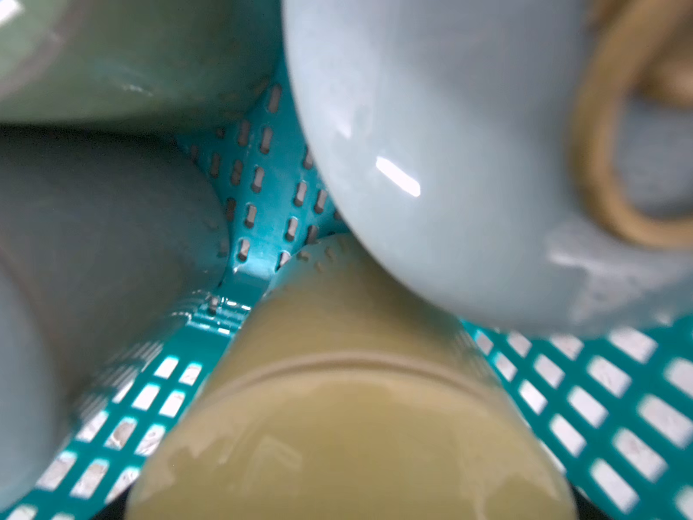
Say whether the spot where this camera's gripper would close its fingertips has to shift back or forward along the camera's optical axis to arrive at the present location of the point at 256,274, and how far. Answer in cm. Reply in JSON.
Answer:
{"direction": "forward", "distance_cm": 3.8}

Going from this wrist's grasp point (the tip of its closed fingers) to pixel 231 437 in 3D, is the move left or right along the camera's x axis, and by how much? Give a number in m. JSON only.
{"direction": "left", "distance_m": 0.019}

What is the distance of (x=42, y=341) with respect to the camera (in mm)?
49

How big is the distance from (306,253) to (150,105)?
67mm

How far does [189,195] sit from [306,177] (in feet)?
0.14

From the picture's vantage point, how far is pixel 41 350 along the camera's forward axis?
4.9 centimetres

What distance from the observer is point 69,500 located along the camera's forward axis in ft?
0.31

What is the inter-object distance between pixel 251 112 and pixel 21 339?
0.09 metres

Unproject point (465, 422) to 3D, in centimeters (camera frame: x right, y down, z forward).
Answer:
(1.8, 2.3, 4.3)

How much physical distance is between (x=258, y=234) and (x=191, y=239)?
0.03 metres

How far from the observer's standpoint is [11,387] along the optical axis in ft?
0.15

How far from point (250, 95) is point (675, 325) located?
0.460 feet

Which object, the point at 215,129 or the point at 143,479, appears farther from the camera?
the point at 215,129

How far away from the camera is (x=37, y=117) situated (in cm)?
5.6

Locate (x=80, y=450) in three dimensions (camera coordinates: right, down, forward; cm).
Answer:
(-9.3, 6.2, 10.4)

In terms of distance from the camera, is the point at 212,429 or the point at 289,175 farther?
the point at 289,175

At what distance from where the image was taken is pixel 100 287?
0.06m

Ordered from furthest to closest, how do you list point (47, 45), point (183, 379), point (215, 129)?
point (183, 379) > point (215, 129) > point (47, 45)

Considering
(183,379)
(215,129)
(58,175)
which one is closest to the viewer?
(58,175)

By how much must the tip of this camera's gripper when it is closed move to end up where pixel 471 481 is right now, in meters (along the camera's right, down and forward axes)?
(0.015, -0.021, -0.055)

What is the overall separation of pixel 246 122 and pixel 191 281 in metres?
0.06

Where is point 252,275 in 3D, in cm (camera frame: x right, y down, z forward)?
(-4.3, 0.7, 13.4)

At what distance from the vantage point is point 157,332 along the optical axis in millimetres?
85

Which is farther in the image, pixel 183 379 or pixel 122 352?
pixel 183 379

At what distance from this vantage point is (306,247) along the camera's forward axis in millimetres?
127

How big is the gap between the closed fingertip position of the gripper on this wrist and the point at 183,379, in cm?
8.5

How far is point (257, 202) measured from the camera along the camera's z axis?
0.12 m
